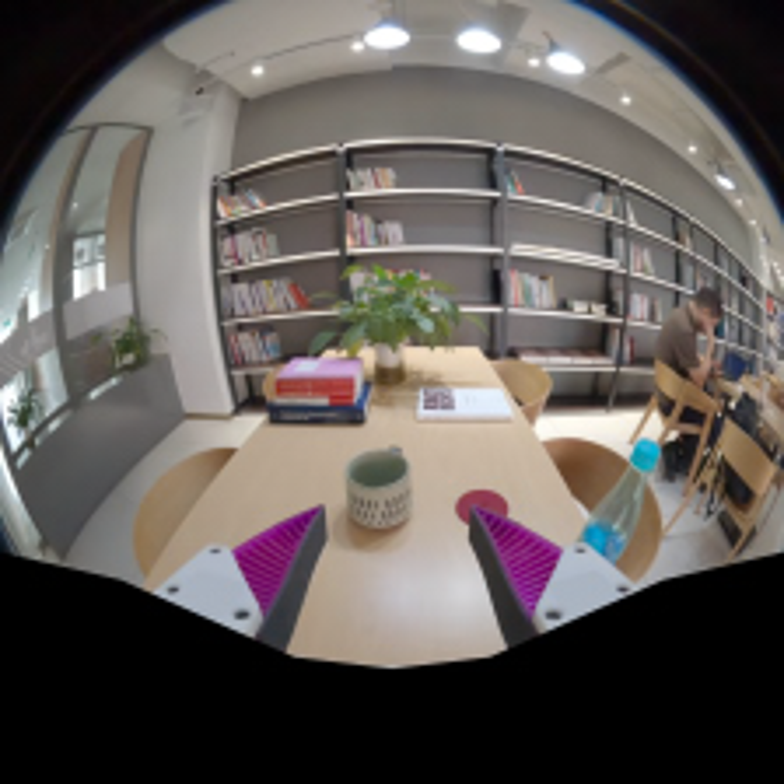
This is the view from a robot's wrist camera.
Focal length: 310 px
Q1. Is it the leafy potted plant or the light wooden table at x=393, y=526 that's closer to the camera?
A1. The light wooden table.

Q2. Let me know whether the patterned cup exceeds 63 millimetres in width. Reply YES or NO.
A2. YES.

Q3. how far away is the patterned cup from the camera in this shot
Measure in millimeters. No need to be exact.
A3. 389 millimetres.

